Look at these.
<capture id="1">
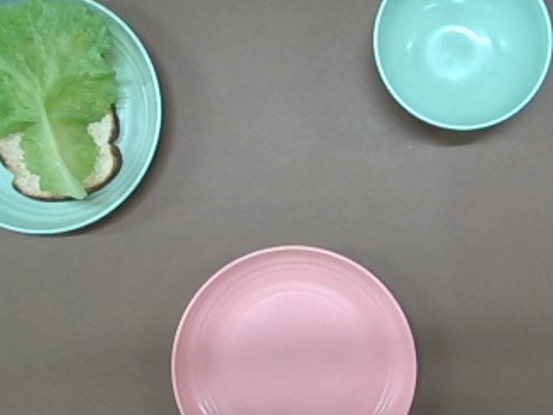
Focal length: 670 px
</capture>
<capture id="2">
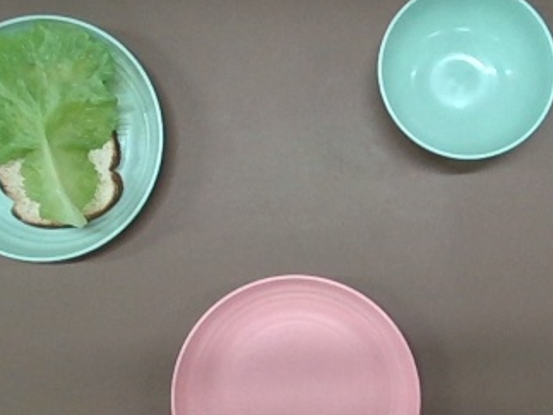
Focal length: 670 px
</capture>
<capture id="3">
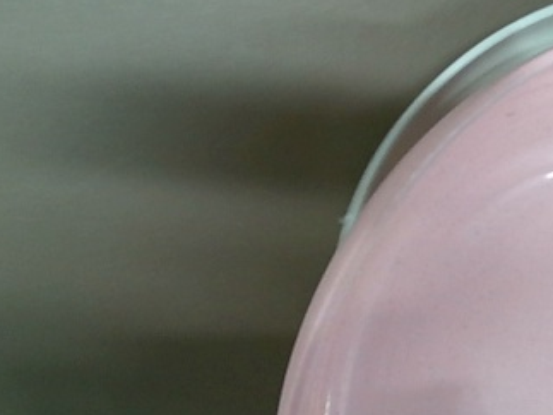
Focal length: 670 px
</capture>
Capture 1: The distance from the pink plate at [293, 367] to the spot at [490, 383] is 165mm.
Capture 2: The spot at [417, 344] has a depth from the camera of 537mm.
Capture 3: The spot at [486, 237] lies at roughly 170mm from the camera.
